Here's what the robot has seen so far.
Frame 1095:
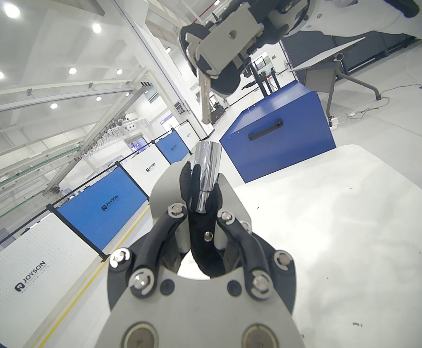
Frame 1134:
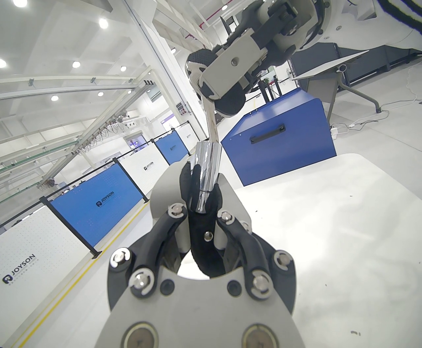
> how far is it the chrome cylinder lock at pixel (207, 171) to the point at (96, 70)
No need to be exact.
Roughly 6.3 meters
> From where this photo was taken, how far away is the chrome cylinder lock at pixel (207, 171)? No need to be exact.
Roughly 0.1 meters
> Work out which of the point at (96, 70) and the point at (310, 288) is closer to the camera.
The point at (310, 288)
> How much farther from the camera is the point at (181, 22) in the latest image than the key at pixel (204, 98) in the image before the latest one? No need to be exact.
4.5 meters
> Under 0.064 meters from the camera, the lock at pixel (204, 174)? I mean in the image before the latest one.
No
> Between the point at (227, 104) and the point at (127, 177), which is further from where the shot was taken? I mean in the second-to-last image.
The point at (227, 104)
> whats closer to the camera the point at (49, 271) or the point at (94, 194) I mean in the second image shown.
The point at (49, 271)
